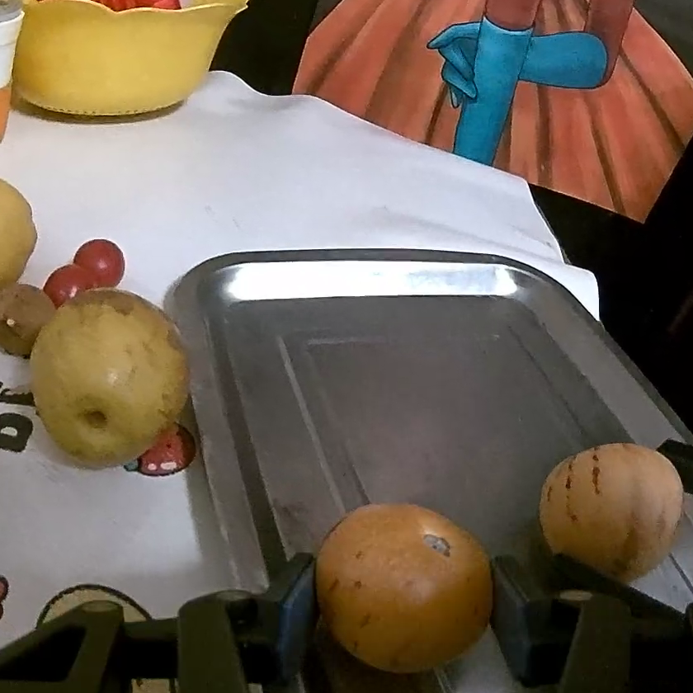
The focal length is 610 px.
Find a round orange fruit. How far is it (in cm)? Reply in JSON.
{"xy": [390, 568], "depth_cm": 13.2}
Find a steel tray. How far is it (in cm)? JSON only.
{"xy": [398, 275], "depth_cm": 30.4}
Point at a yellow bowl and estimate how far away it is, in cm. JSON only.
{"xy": [126, 57], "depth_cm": 33.5}
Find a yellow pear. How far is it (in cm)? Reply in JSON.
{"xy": [110, 379], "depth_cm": 15.2}
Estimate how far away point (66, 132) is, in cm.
35.8
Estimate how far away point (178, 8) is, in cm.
34.4
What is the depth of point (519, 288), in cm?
33.1
